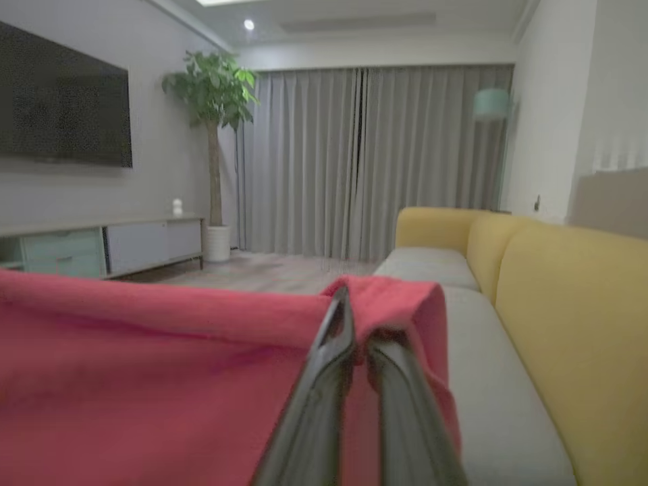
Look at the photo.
**Question:** Find the distance between pixel (171, 59) and the camera. Give it in m. Tell me briefly.
**Answer:** I'd estimate 3.22 m.

**Question:** I want to know how far pixel (321, 46) is from the camera. Give it in m. Tell me briefly.
**Answer:** Roughly 3.75 m.

**Question:** Could you estimate how far pixel (320, 131) is from the camera (m)? Tell me briefly.
**Answer:** Its depth is about 3.87 m.

**Question:** distance from camera to pixel (327, 183) (m)? Tell me briefly.
**Answer:** Roughly 3.91 m from the viewpoint.

**Question:** What's the camera depth reading for pixel (157, 264) (m)? Tell me briefly.
**Answer:** Roughly 2.68 m.

